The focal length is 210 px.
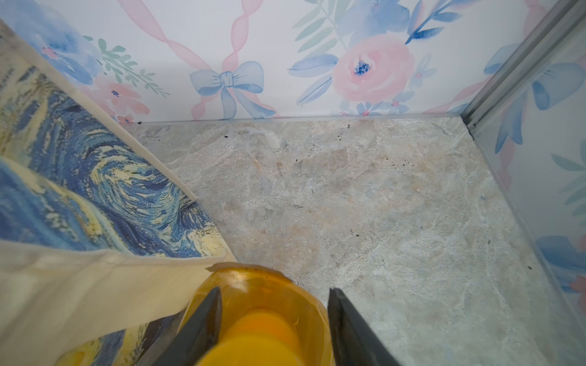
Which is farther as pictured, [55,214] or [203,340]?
[55,214]

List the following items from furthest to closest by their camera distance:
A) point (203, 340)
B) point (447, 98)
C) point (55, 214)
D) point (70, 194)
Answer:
point (447, 98)
point (70, 194)
point (55, 214)
point (203, 340)

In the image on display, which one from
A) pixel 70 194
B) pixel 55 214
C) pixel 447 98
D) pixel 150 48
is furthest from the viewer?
pixel 447 98

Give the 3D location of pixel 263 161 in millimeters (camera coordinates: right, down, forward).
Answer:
(-32, -38, 392)

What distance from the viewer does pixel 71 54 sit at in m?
0.368

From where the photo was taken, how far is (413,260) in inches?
11.65

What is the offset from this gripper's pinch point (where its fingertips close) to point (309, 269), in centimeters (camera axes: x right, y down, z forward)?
(4.3, 6.7, 20.3)

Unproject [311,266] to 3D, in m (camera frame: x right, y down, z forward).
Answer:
(0.045, 0.113, 0.300)

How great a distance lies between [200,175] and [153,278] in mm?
249

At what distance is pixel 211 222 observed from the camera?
1.093ft

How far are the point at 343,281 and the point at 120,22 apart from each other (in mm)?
509

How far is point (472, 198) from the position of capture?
1.096ft

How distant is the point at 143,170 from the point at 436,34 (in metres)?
0.462

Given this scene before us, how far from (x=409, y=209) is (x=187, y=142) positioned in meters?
0.432

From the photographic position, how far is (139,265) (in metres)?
0.131

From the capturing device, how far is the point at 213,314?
0.081m

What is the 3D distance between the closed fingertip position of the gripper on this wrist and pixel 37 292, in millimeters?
102

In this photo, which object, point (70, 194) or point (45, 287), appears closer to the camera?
point (45, 287)

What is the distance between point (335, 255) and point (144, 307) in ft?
0.778

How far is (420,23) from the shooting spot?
1.031ft

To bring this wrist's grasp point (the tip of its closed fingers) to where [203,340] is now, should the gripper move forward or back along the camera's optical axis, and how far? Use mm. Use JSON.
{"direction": "back", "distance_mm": 24}

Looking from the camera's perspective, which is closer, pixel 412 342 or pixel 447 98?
pixel 412 342

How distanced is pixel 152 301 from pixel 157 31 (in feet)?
1.245

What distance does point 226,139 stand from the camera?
0.424 m

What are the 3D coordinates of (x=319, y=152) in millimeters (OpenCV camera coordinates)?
(76, -54, 394)

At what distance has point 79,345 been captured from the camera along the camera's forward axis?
12.7 cm

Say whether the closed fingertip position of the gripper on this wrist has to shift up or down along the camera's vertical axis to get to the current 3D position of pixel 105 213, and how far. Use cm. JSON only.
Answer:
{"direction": "up", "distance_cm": 3.1}
